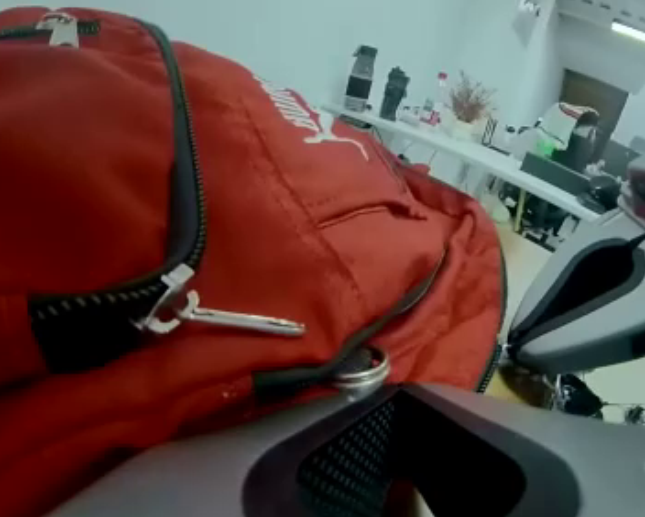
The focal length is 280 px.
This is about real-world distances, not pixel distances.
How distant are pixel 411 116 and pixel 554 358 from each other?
104.5 cm

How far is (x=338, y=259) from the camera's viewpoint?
102mm

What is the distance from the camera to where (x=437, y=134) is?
0.916 m

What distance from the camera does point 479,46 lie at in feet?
4.226

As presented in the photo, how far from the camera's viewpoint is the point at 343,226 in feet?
0.368

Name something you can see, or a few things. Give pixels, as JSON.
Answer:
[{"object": "metal ring", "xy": [361, 369]}]

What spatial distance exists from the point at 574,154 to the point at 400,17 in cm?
141.3

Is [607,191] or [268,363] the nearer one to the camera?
[268,363]

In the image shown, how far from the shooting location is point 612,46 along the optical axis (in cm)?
173.9

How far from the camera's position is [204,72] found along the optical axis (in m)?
0.134

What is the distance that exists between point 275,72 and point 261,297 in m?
1.015

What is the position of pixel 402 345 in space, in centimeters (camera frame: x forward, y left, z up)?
(13.6, -4.0, -4.6)

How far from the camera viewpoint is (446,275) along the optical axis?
0.175 metres

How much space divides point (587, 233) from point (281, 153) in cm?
18.2

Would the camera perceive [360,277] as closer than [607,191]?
Yes

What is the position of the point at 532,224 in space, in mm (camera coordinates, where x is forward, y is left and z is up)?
(1660, -1535, 255)

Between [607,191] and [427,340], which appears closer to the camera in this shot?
[427,340]

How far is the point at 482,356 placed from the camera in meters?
0.122
